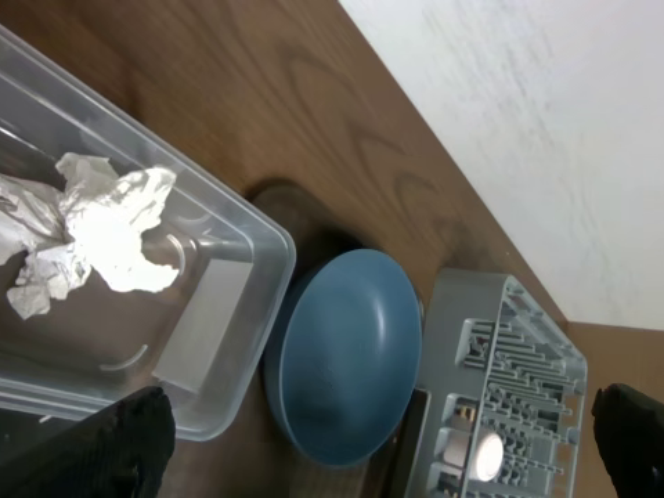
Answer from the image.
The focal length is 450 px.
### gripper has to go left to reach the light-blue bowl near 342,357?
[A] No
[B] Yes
B

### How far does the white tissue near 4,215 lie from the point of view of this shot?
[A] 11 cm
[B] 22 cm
B

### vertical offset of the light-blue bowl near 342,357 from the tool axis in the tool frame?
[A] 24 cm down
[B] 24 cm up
A

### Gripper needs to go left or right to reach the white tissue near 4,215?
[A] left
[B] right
A

